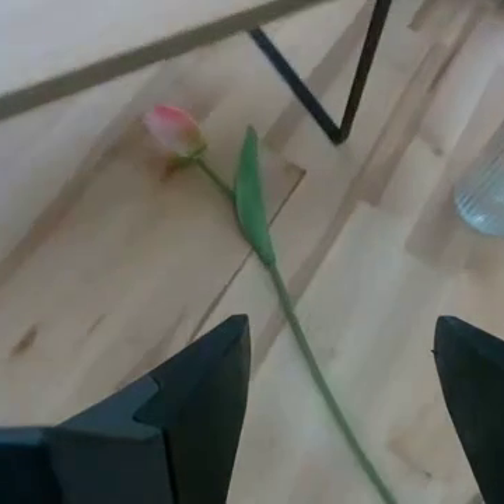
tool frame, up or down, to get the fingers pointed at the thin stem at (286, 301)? Down.
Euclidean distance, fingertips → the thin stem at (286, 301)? 19.0 cm.
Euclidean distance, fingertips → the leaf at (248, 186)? 22.4 cm.
